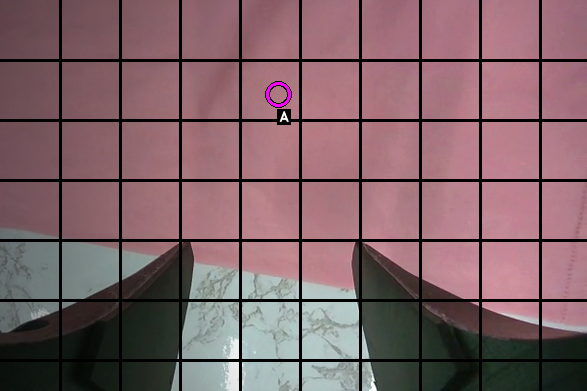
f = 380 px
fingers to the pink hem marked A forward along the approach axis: 8 cm
